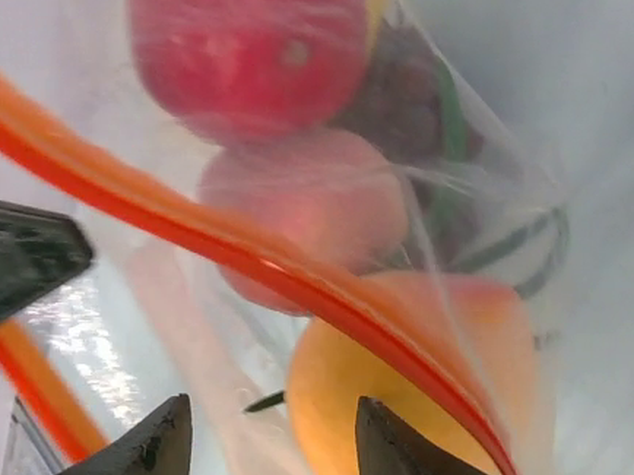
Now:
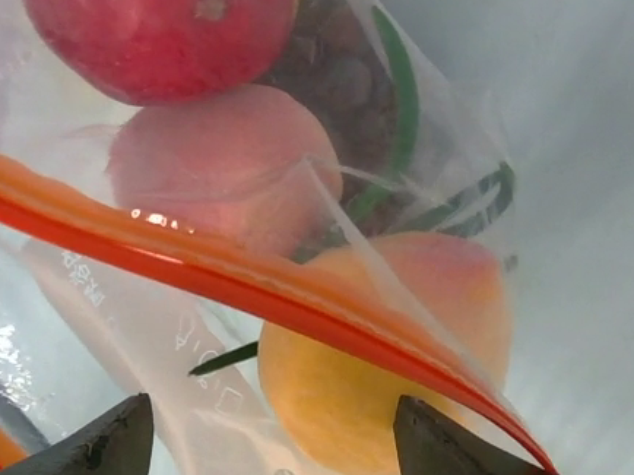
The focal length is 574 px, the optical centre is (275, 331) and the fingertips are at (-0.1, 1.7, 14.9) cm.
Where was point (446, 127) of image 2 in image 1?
[502, 171]
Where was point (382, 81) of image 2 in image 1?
[445, 126]
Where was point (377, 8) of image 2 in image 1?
[440, 60]
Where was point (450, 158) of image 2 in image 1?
[512, 197]
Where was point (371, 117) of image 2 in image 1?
[435, 158]
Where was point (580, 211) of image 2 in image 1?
out of view
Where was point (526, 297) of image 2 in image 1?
[583, 330]
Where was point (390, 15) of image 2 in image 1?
[451, 66]
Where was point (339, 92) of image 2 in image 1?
[408, 135]
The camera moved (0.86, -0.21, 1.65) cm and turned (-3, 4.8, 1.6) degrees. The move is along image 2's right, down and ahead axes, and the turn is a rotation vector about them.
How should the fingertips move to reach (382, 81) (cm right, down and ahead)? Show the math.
Match in image 1: (445, 126)
Lens distortion: small
With the camera's turn undone = (445, 126) rotated by (3, -4.8, -1.6) degrees = (391, 92)
Shift in y = 92 - 81 = 11 px
Pixels from centre = 92 - 331 = -239 px
Depth = (focal length × move down - pixels from centre × move ahead) / shift = (574 × (-0.21) - (-239) × 1.65) / 11 = (-120.54 - (-394.35)) / 11 = 273.81 / 11 = 24.9 cm
Right of the camera = (x - centre x) × depth / focal length = (382 - 275) × 24.9 / 574 = 4.6 cm
Down from the camera = (y - centre y) × depth / focal length = (81 - 331) × 24.9 / 574 = -10.8 cm
Offset = (right, down, depth) - fingertips = (4.6, -10.8, 24.9) - (-0.1, 1.7, 14.9) = (4.7, -12.5, 10.0) cm
If I closed now, would that point be between the fingertips? no
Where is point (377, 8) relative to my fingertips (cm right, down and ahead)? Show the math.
Match in image 1: (440, 60)
Lens distortion: small, but the shift is too small to rely on once the turn is undone
Depth by eye ≈ 26.8 cm
Right of the camera = (x - centre x) × depth / focal length = (377 - 275) × 26.8 / 574 = 4.8 cm
Down from the camera = (y - centre y) × depth / focal length = (8 - 331) × 26.8 / 574 = -15.1 cm
Offset = (right, down, depth) - fingertips = (4.8, -15.1, 26.8) - (-0.1, 1.7, 14.9) = (4.9, -16.8, 11.9) cm
If I closed now, would that point be between the fingertips? no
